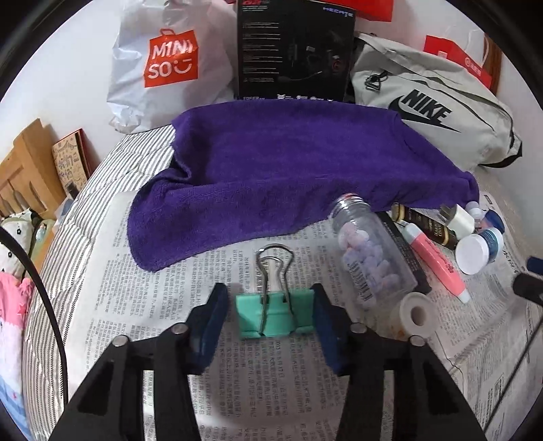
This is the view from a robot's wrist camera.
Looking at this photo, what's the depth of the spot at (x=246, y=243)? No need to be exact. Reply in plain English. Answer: The spot at (x=246, y=243) sits about 15 cm away.
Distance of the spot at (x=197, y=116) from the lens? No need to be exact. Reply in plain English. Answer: Approximately 23 cm.
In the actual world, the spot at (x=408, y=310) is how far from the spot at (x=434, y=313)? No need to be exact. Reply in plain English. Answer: I get 2 cm.
